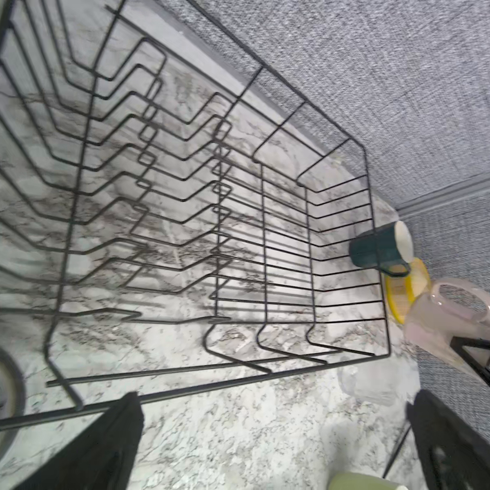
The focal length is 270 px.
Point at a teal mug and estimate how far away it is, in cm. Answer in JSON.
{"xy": [392, 239], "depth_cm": 51.7}
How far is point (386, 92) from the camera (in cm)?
53.4
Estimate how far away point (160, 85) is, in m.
0.338
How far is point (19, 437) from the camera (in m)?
0.203
